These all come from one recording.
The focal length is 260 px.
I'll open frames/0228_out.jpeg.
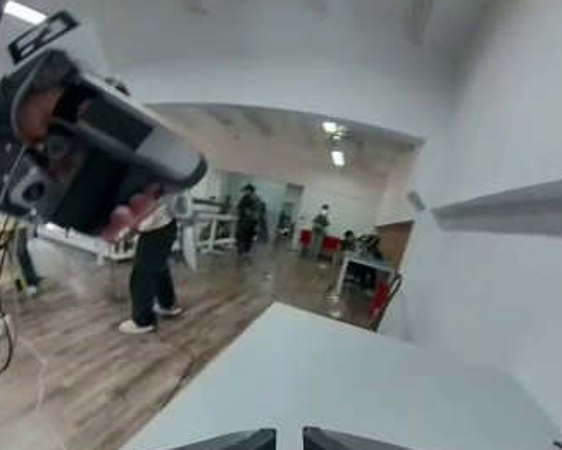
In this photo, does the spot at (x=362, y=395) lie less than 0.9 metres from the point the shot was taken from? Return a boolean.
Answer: true
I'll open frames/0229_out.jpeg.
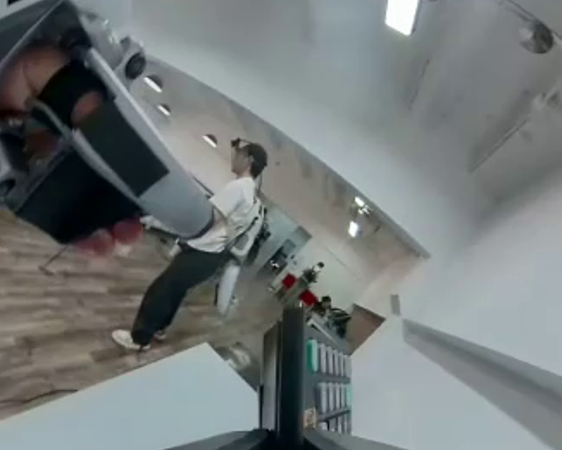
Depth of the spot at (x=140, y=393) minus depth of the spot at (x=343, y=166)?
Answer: -2.044 metres
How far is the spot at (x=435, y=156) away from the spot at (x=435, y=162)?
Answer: 0.071 metres
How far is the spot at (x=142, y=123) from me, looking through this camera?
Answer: 0.116 metres
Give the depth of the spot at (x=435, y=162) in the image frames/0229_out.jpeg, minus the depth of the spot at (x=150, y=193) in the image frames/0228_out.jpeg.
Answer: 2.084 metres
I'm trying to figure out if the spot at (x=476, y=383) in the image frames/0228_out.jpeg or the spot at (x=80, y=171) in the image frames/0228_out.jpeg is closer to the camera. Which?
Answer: the spot at (x=80, y=171) in the image frames/0228_out.jpeg
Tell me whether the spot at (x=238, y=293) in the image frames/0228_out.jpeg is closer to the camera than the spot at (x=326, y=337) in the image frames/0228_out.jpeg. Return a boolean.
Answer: false
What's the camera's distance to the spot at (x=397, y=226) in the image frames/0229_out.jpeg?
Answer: 2.215 metres
